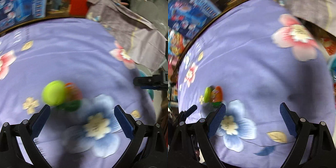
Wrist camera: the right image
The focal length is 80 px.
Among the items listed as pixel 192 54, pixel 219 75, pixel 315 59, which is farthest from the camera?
pixel 192 54

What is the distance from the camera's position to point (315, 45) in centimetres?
12.6

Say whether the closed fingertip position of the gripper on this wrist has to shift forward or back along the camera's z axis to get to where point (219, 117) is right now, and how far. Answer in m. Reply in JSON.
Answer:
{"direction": "back", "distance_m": 0.039}

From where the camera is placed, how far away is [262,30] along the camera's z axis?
0.203 metres

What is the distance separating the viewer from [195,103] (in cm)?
28.4

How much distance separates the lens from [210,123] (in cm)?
6.7

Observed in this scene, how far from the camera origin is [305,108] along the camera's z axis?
12.7cm

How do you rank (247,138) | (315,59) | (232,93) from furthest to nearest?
(232,93) > (247,138) > (315,59)

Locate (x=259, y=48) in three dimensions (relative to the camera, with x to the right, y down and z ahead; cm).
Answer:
(2.0, -9.7, 20.0)

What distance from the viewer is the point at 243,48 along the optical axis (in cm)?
22.4

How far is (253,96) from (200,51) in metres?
0.418

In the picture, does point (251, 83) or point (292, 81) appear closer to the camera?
point (292, 81)

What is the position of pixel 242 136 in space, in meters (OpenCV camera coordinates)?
(-0.025, 0.137, 0.175)

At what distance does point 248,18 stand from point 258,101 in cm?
29.8

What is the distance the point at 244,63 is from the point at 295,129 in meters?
0.195

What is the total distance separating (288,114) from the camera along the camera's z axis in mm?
83

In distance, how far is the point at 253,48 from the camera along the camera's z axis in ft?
0.686

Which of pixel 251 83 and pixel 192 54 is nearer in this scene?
pixel 251 83

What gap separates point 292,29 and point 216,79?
10.90 inches

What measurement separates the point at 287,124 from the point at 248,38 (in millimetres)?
247

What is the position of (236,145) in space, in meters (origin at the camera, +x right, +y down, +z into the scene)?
(-0.044, 0.176, 0.175)

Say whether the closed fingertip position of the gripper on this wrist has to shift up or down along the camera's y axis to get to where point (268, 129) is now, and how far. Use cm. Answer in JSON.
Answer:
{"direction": "down", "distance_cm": 6.6}

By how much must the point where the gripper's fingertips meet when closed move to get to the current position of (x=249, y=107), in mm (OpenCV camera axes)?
(-8, 19, 53)

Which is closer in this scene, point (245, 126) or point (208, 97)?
point (245, 126)

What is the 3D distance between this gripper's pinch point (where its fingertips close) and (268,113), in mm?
54

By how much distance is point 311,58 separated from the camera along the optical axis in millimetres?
132

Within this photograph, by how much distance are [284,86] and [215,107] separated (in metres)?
0.212
